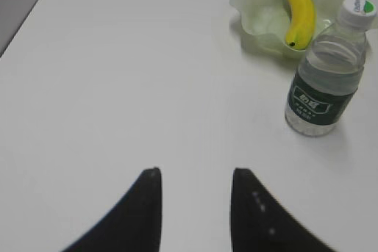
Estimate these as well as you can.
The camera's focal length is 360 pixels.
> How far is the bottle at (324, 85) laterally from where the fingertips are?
13.8 centimeters to the right
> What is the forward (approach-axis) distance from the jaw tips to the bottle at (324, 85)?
About 26.0 centimeters
